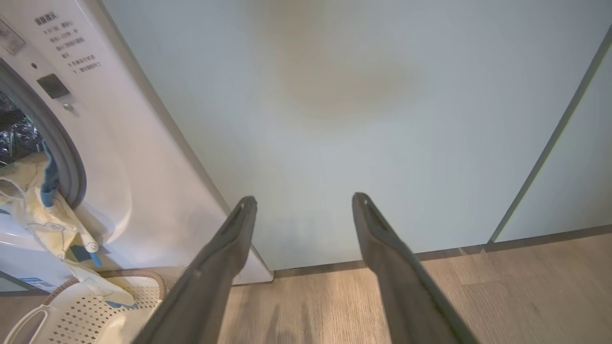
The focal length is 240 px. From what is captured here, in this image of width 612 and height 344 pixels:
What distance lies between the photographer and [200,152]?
0.847 ft

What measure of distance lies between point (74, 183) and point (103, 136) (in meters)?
0.118

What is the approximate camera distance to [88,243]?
365 millimetres

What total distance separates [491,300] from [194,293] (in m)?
0.587

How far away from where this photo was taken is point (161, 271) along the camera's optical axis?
17.88 inches

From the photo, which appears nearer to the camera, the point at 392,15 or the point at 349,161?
the point at 392,15

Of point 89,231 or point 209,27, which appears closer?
point 209,27

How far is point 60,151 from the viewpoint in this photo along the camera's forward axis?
0.891 ft

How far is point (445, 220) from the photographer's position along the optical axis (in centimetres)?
37.5

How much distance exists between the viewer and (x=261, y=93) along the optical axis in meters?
0.214

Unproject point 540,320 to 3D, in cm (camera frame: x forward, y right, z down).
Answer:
(40.0, 43.0, 27.2)

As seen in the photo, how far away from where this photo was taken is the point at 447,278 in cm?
48.4

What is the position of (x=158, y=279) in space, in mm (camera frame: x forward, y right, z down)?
(423, -275, 197)

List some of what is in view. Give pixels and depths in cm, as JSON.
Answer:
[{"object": "machine", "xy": [120, 157], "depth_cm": 25.8}, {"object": "panel", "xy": [358, 119], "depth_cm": 23.9}]

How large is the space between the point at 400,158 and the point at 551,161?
0.217m

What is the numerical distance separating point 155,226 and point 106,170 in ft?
0.354

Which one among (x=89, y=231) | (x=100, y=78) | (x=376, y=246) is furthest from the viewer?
(x=89, y=231)

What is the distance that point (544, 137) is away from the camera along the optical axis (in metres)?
0.269
